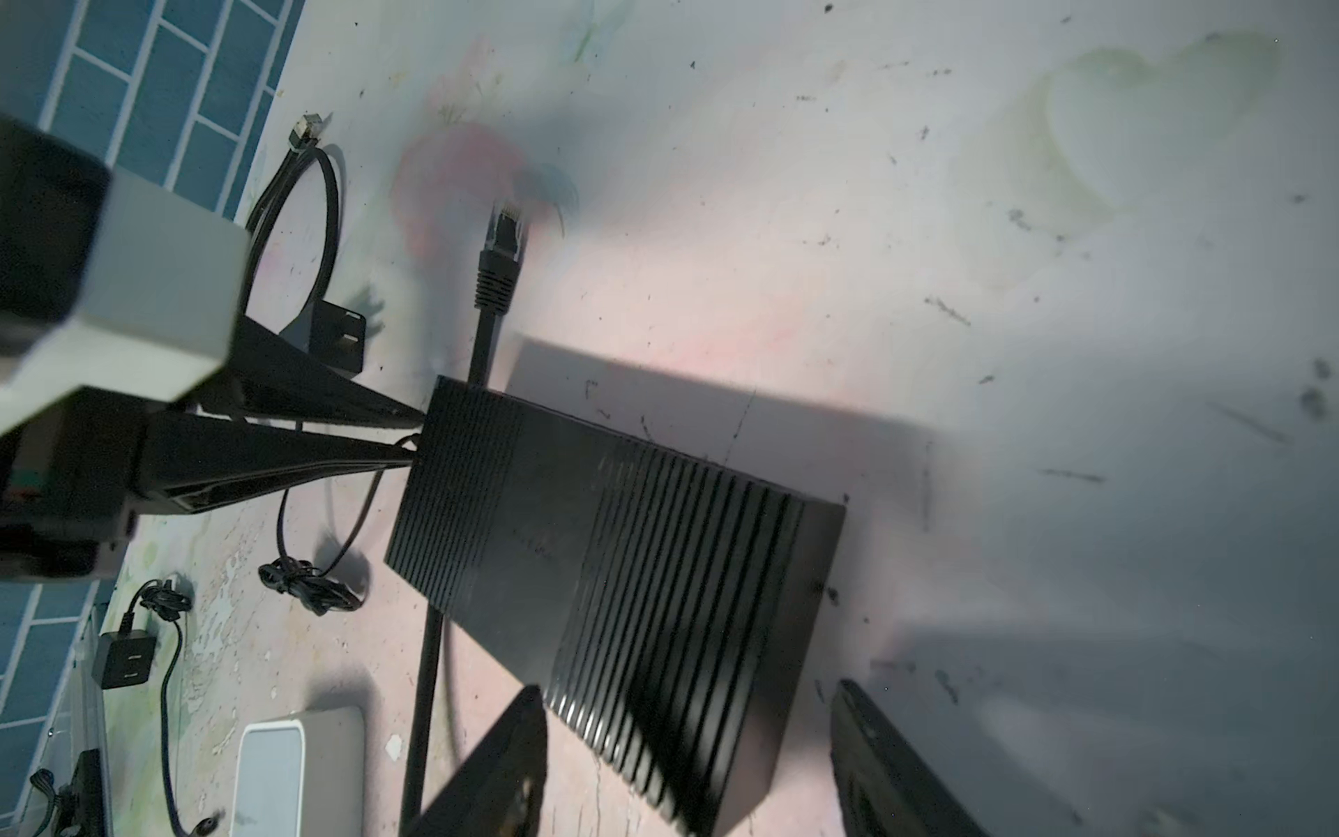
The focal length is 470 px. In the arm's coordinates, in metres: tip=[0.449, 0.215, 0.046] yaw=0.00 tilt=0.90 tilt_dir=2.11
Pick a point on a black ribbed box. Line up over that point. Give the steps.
Black ribbed box: pixel (630, 568)
Spot straight below the gripper: (679, 705)
Gap right in the image ≈ -0.013 m
Gap up in the image ≈ 0.025 m
Image right, in the arm's axes = (cos(yaw), sin(yaw)) = (cos(0.00), sin(0.00)) = (1.000, 0.000)
Image up, in the arm's axes = (-sin(yaw), cos(yaw)) = (0.000, 1.000)
Move = gap right · image right + gap up · image up = -0.013 · (1.000, 0.000) + 0.025 · (0.000, 1.000) = (-0.013, 0.025) m
Goal = tip + move = (0.449, 0.215) + (-0.013, 0.025) = (0.436, 0.240) m
Distance to move = √((-0.013)² + 0.025²) = 0.028 m
Lined up before moving (within 0.02 m)? 0.028 ≥ 0.02, so no
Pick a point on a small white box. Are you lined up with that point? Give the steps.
Small white box: pixel (300, 757)
Spot straight below the gripper: (679, 705)
Gap right in the image ≈ -0.190 m
Gap up in the image ≈ -0.042 m
Image right, in the arm's axes = (cos(yaw), sin(yaw)) = (cos(0.00), sin(0.00)) = (1.000, 0.000)
Image up, in the arm's axes = (-sin(yaw), cos(yaw)) = (0.000, 1.000)
Move = gap right · image right + gap up · image up = -0.190 · (1.000, 0.000) + (-0.042) · (0.000, 1.000) = (-0.190, -0.042) m
Goal = tip + move = (0.449, 0.215) + (-0.190, -0.042) = (0.259, 0.173) m
Distance to move = √((-0.190)² + (-0.042)²) = 0.195 m
Lined up (within 0.02 m)? 0.195 ≥ 0.02, so no
